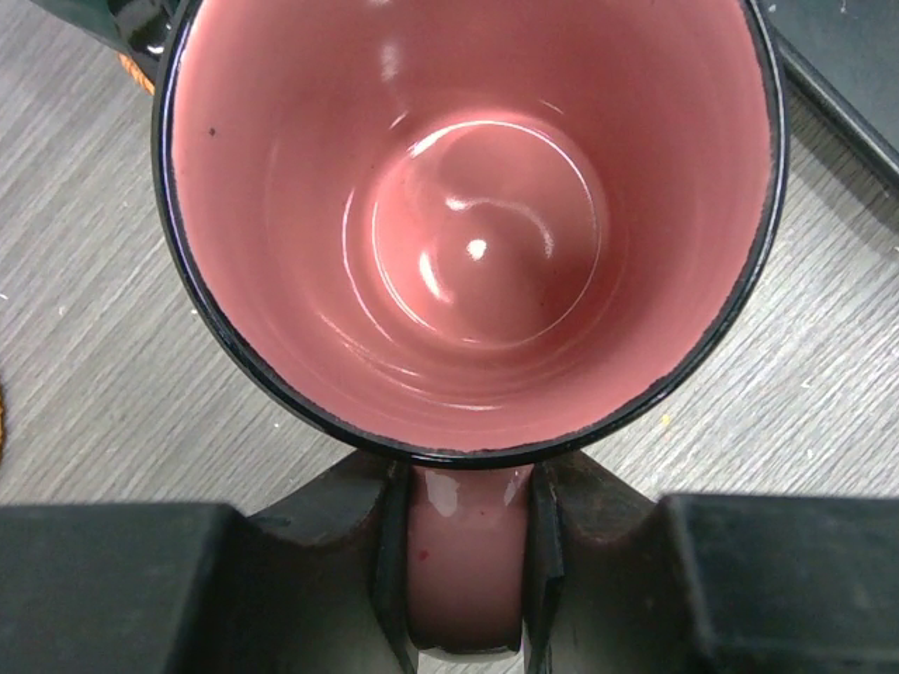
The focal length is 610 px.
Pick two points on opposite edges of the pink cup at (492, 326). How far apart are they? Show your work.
Physical span ≈ 6.9 cm
Endpoints: (210, 326), (728, 326)
Apparent span = 728 − 210 = 518 px
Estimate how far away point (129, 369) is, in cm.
22.9
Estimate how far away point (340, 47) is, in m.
0.102
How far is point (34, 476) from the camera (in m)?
0.232
